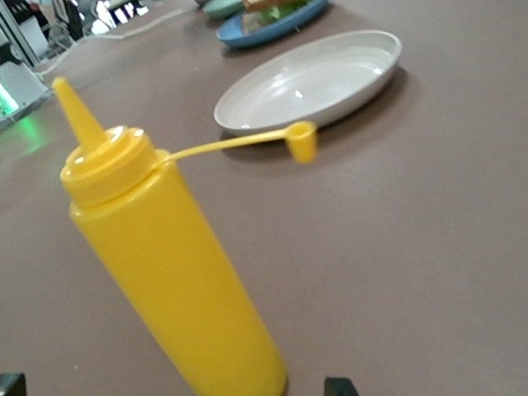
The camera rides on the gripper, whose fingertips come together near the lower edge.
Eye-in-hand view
### Say the depth of the cream-white plate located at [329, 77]. (in inches) Roughly is fine. Leave out the unit.
21

### Is the yellow squeeze bottle less than 4.2 in away from the gripper tips or not? Answer yes or no.
Yes

### gripper to the cream-white plate: go left or go right?
right

